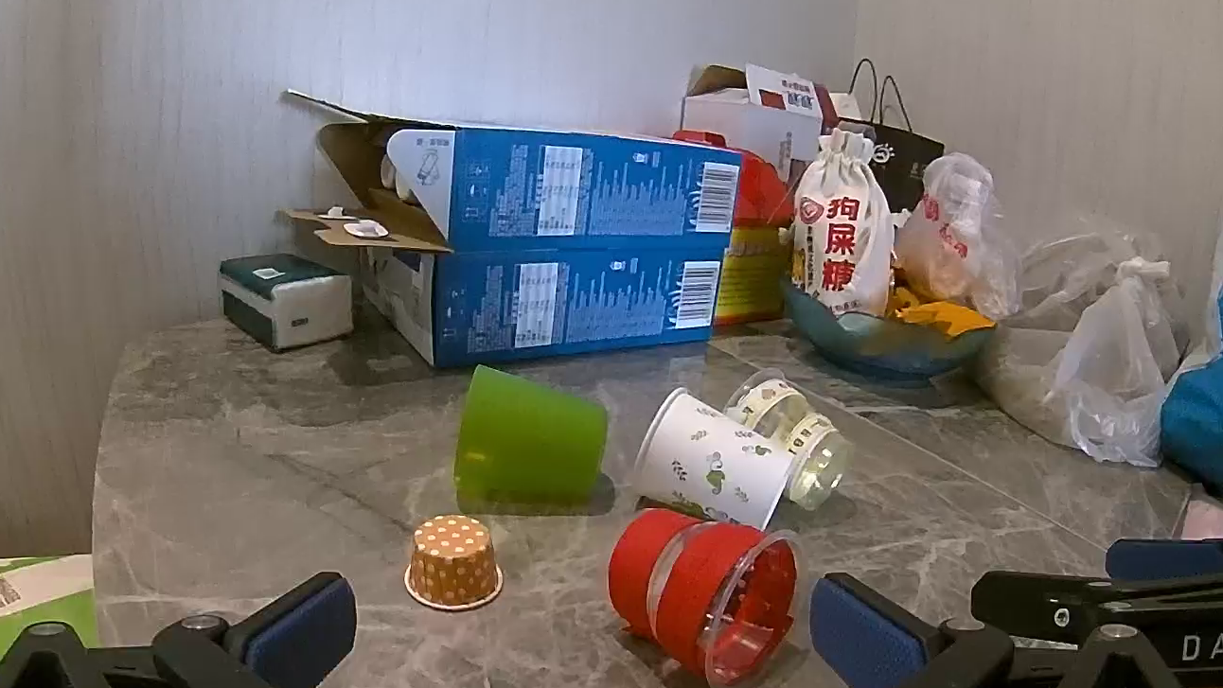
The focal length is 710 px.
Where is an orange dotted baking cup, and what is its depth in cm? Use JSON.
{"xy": [452, 562], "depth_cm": 31.0}
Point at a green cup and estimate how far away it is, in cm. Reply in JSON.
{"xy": [529, 447], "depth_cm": 38.5}
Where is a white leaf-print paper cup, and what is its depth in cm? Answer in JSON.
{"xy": [714, 460], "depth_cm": 37.4}
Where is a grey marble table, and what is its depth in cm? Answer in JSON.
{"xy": [221, 447], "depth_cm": 42.8}
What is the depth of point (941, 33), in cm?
88.5
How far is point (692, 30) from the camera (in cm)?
85.2
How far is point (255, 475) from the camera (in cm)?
40.2
